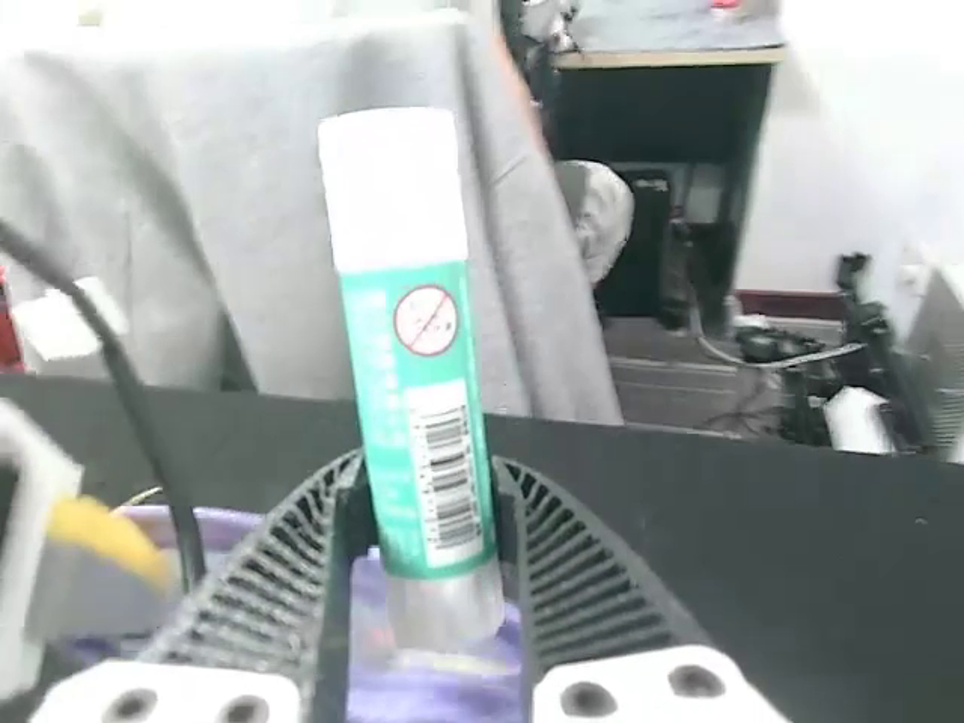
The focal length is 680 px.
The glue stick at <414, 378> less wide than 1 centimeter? No
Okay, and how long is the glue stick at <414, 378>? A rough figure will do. 9 centimeters
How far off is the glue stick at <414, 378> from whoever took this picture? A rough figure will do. 11 centimeters
